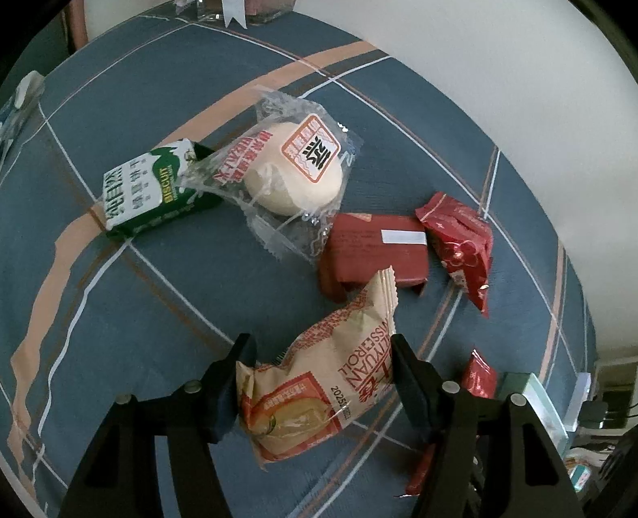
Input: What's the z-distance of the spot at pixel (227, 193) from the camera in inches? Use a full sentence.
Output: The distance from the camera to the spot at pixel (227, 193) comes out to 4.0 inches.
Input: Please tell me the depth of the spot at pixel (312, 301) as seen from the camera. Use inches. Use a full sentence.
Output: By my estimate, the spot at pixel (312, 301) is 5.4 inches from the camera.
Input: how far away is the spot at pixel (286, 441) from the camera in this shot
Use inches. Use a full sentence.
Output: From the lens, the spot at pixel (286, 441) is about 2.9 inches away.
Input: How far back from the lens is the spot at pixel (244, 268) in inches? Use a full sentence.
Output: Measured from the camera, the spot at pixel (244, 268) is 5.2 inches away.
